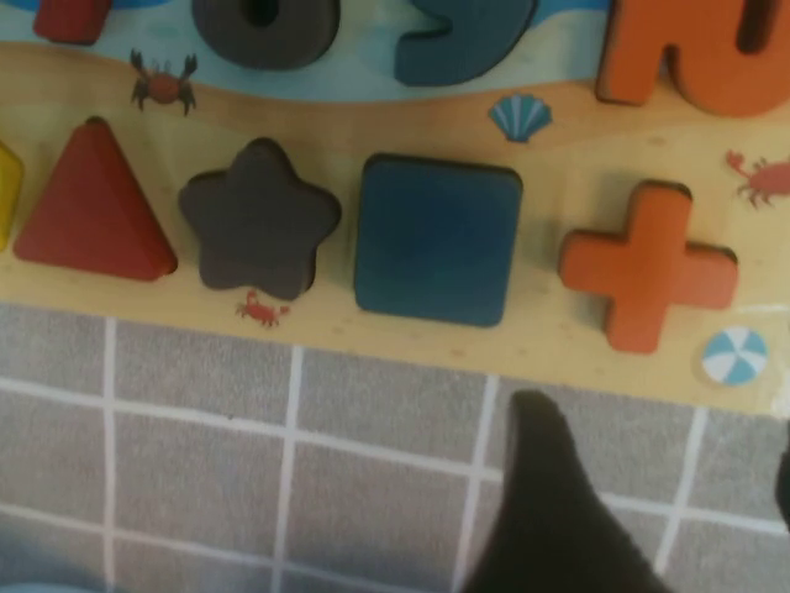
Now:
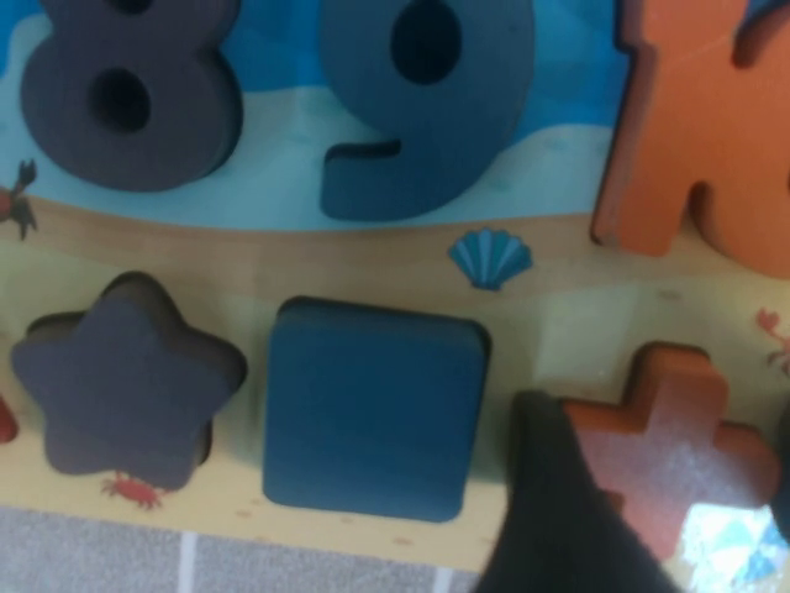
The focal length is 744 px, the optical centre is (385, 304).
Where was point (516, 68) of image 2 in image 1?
out of view
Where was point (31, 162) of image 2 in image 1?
[193, 56]
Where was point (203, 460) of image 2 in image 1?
[308, 286]
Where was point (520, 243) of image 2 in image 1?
[542, 104]
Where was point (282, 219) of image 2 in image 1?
[367, 93]
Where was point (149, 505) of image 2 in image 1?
[270, 324]
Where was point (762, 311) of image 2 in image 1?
[730, 152]
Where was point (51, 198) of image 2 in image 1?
[206, 83]
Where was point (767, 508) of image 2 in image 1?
[741, 319]
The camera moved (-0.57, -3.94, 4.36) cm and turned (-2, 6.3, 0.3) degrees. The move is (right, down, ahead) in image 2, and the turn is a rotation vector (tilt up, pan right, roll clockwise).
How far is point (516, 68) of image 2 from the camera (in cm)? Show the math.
Same point in image 1: out of view, so can't triangulate
Estimated depth ≈ 10.7 cm
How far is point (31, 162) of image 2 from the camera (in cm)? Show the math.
Same point in image 1: (193, 56)
Lens distortion: small
Corrected for the turn = (193, 56) rotated by (2, -6.3, -0.3) degrees = (98, 19)
Shift in y = 19 − 162 = -143 px
Pixels from centre = 19 − 304 = -285 px
Depth = (focal length × move down − pixels from centre × move ahead) / shift = (744 × (-3.94) − (-285) × 4.36) / (-143) = (-2931.36 − (-1242.6)) / (-143) = -1688.76 / (-143) = 11.8 cm
